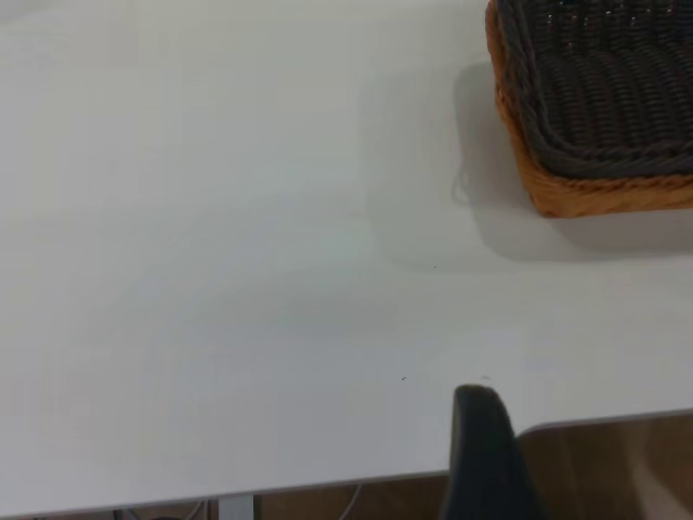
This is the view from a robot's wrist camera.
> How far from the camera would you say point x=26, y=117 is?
58.8 cm
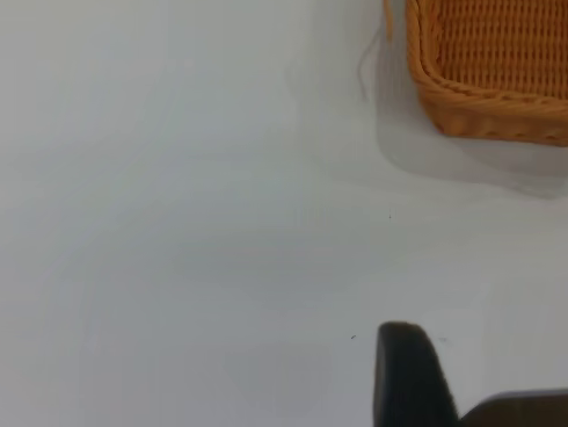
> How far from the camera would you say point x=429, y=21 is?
53.4 cm
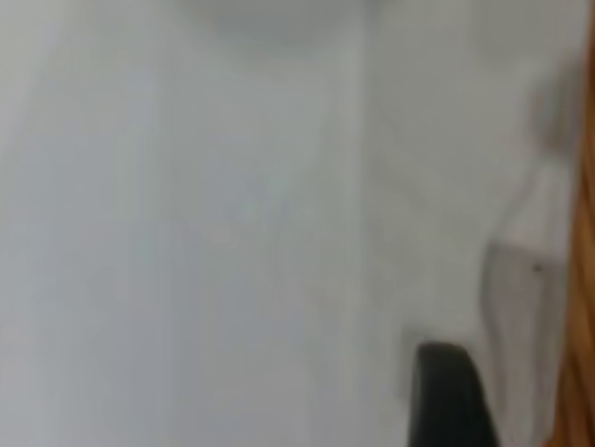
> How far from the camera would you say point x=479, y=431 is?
10.2 cm
